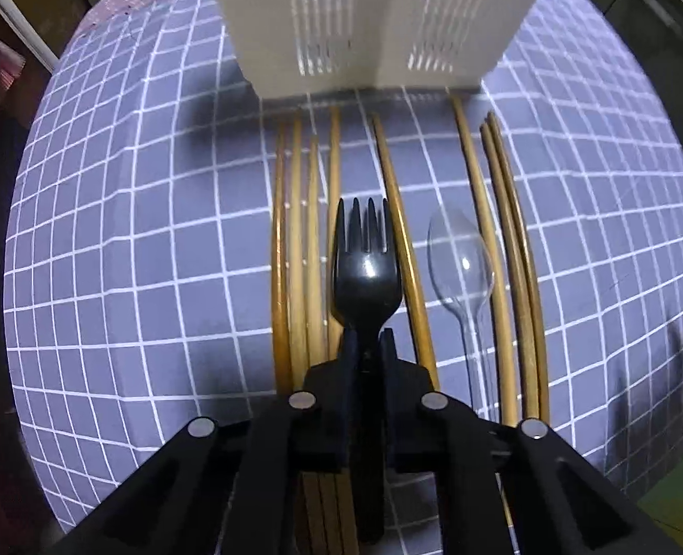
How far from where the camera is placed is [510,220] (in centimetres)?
11.5

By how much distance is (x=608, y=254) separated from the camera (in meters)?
0.111

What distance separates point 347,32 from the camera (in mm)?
100

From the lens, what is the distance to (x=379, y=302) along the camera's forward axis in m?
0.110

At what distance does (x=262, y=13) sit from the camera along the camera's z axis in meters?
0.085

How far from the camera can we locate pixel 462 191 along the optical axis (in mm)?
119

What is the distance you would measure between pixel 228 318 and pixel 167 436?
2.53 inches

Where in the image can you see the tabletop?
(649, 388)

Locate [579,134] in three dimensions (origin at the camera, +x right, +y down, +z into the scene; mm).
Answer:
(120, -72, 119)

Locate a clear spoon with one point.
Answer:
[462, 268]

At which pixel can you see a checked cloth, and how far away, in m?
[123, 242], 0.127 m

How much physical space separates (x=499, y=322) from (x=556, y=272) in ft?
0.114

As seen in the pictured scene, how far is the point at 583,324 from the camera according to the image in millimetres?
109

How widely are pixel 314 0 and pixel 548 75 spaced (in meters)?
0.133

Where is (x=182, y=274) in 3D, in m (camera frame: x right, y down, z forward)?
(-0.067, -0.001, 0.123)

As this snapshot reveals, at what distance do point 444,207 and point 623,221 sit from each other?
99mm

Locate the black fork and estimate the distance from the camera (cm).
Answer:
[367,268], 11.2 cm

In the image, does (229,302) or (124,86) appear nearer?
(229,302)

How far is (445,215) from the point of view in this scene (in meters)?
0.119

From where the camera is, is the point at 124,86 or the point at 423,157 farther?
the point at 124,86
